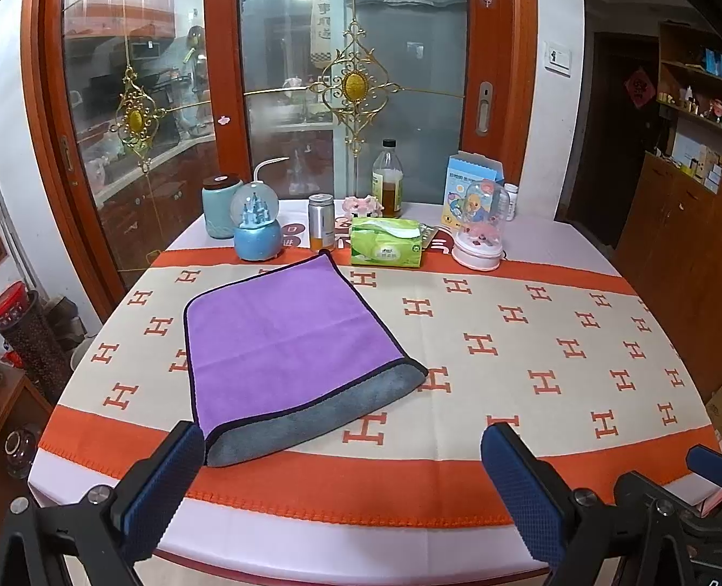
Give me the range from the camera to the towel near (288, 342). (Unit: cm) No need to be exact. ~46 cm
Range to point (570, 132)? (Unit: cm) No need to be exact. ~77 cm
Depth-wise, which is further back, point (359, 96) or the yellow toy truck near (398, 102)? The camera can't see the yellow toy truck from here.
Find the depth of point (139, 146). (Unit: cm) No need to be exact. ~85 cm
